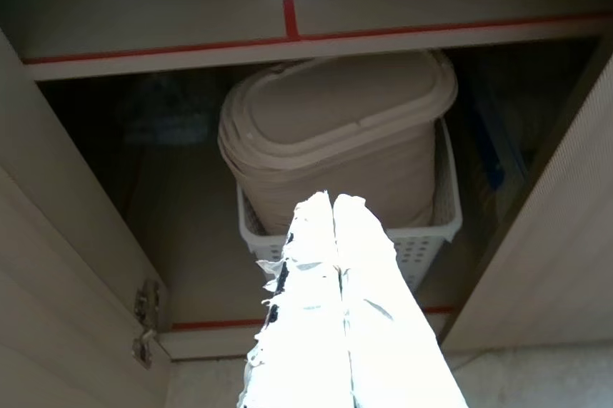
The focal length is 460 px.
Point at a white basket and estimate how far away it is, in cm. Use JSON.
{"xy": [428, 245], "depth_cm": 55.3}
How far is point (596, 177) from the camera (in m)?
0.344
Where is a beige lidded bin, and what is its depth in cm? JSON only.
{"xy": [335, 127], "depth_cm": 45.3}
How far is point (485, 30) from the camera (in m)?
0.377
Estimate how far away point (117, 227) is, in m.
0.544
